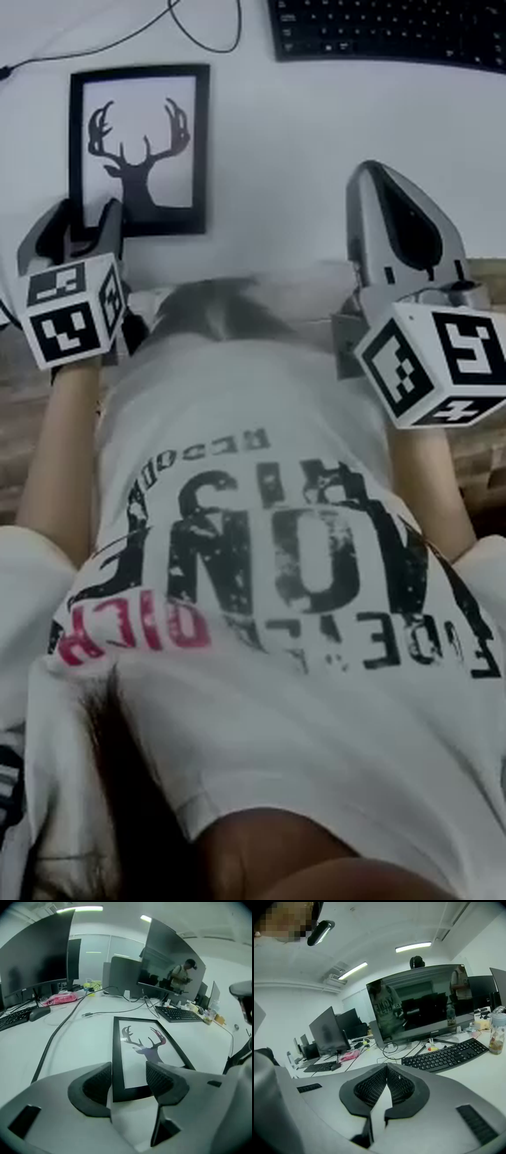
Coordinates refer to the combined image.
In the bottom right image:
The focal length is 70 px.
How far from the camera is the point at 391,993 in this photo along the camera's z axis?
358 mm

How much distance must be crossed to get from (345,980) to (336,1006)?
129.5 centimetres

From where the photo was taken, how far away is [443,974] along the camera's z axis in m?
0.256

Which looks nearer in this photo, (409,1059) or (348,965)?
(409,1059)

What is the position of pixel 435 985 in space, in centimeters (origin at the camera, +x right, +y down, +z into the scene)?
(27.3, -21.8, 28.7)

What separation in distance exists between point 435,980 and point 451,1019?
0.231 meters

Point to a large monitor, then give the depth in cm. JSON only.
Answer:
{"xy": [422, 1005], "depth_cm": 33.3}

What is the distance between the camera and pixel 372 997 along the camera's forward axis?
0.389 meters

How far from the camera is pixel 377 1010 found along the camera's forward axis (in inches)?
15.75

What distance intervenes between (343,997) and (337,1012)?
79.7 centimetres

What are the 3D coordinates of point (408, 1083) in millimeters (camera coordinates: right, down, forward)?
(27, 55, 59)

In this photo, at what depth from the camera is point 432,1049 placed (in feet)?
1.157

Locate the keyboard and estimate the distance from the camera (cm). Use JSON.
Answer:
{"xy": [447, 1055], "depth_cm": 24.6}

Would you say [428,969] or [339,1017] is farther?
[339,1017]

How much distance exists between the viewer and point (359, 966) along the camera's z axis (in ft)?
6.624

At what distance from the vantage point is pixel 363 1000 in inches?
122.55

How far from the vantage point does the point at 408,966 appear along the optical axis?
2.229 m

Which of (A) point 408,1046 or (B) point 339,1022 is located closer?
(A) point 408,1046

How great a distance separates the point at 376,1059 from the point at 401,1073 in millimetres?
447
